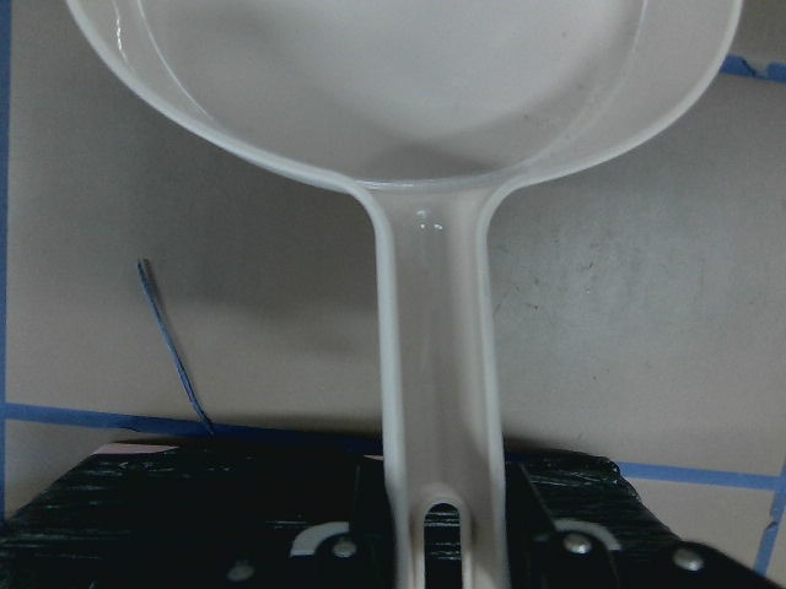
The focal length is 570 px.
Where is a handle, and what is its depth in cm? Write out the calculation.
Position in the image: (440, 405)
Endpoints: (384, 392), (495, 387)
Apparent span = sqrt((495 - 384)**2 + (392 - 387)**2) = 111 px
Real span ~ 3.0 cm
Depth = focal length * real span / apparent span = 570 * 3.0 / 111 = 15.4 cm
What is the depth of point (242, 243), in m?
0.305
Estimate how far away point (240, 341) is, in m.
0.314
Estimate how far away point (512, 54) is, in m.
0.228
